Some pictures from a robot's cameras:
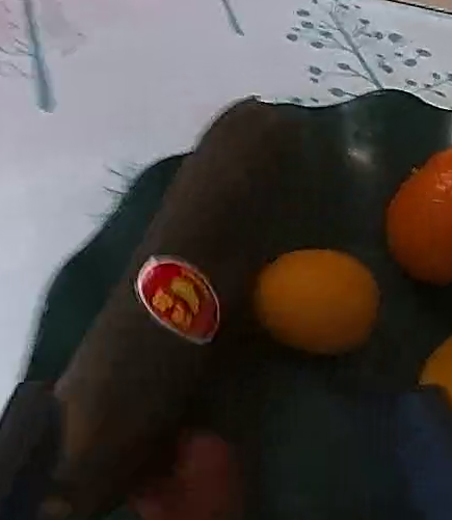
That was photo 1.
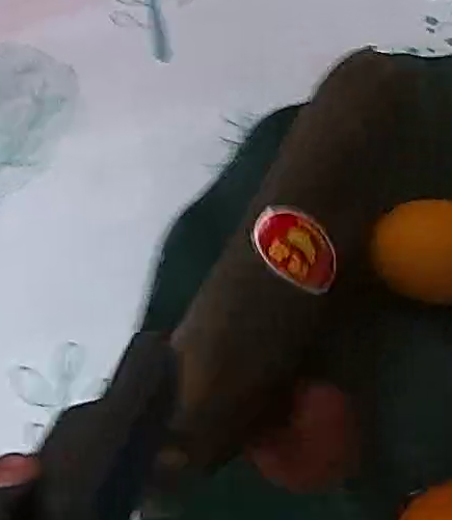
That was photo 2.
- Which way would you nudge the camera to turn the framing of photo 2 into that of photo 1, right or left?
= right
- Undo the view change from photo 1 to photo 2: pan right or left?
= right
